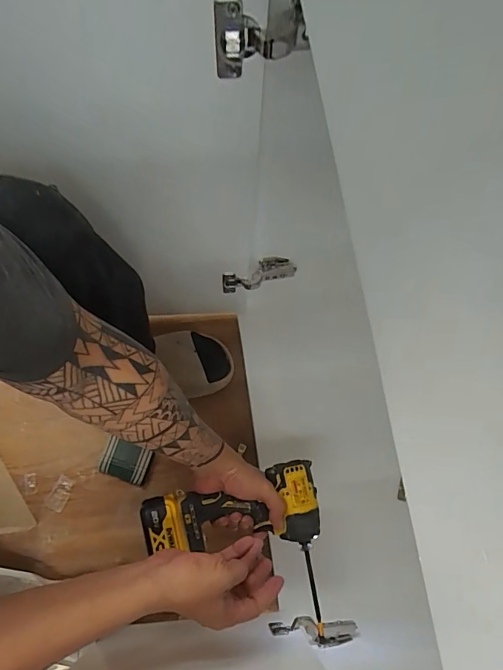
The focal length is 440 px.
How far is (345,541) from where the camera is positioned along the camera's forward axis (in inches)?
28.02

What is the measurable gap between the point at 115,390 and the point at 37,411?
473 mm

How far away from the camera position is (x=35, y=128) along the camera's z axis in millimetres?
519

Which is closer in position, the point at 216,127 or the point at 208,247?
the point at 216,127

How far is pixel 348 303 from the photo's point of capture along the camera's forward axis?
0.791m

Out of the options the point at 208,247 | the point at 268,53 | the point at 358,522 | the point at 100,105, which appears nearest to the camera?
the point at 268,53

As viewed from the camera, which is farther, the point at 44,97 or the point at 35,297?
the point at 44,97

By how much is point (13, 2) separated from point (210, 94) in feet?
0.566

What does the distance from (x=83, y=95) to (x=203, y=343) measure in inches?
17.04

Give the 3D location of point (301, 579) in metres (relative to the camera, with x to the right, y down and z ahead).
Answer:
(0.086, 0.424, 0.682)

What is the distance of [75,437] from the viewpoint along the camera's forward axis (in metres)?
0.781

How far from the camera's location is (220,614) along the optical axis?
1.315 ft

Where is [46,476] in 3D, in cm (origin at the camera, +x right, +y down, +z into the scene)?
(-37.0, 26.2, 75.0)

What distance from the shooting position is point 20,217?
0.342 meters

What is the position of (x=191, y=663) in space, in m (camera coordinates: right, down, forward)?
(-0.071, 0.392, 0.452)

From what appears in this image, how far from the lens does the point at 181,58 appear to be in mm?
435

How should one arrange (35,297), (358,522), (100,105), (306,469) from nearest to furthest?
(35,297) < (100,105) < (306,469) < (358,522)

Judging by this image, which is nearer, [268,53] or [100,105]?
[268,53]

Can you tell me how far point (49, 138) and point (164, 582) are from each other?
0.485m

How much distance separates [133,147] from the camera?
528 mm

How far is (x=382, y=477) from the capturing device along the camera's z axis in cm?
77.0

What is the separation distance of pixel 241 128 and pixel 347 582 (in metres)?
0.676

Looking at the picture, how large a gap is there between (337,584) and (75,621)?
49.4cm
